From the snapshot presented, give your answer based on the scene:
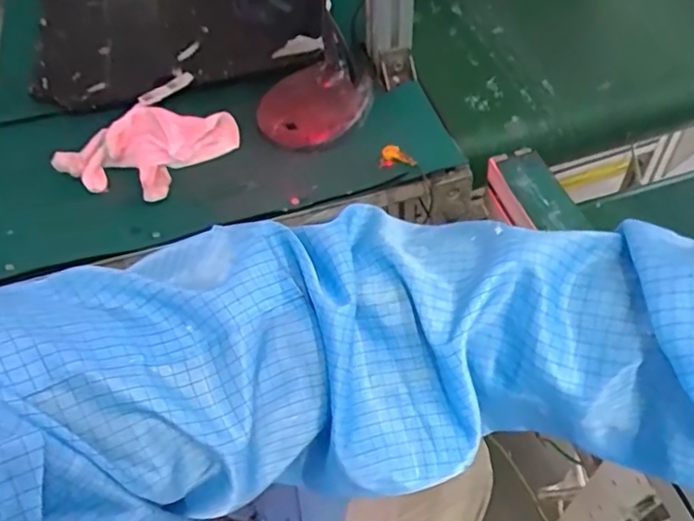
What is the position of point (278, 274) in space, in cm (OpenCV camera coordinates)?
(-2.9, 0.6, 25.8)

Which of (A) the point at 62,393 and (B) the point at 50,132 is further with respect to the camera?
(B) the point at 50,132

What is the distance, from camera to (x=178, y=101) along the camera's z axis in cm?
64.6

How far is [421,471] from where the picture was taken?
0.861 feet

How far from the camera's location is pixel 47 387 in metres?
0.211

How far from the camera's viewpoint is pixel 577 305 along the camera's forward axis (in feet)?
0.743

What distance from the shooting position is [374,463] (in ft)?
0.850

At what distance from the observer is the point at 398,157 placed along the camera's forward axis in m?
0.575

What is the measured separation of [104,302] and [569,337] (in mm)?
186

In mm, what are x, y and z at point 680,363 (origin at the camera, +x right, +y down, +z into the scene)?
(102, 32, 179)

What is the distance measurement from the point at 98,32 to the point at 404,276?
0.660 m

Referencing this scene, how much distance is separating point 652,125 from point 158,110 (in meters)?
0.529

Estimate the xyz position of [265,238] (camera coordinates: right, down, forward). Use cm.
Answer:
(-3.6, -1.0, 27.0)

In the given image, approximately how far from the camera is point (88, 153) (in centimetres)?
59.0

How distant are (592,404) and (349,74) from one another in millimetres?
501

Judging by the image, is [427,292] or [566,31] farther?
[566,31]

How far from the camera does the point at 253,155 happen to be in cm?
61.5

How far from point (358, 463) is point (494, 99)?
48.3 centimetres

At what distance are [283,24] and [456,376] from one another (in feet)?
1.156

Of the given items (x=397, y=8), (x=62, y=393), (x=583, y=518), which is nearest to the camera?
(x=62, y=393)

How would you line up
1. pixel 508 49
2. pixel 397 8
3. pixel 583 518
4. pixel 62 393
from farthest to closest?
pixel 508 49 > pixel 397 8 > pixel 583 518 > pixel 62 393

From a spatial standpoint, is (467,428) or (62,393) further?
(467,428)

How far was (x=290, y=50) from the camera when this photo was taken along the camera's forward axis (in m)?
0.694
